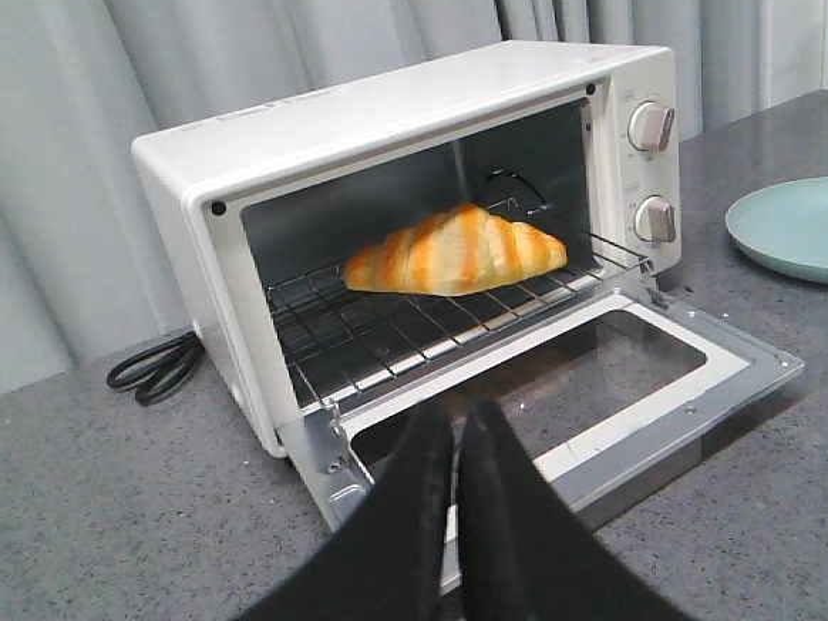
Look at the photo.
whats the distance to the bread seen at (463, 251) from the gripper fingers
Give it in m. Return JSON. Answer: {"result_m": 0.342}
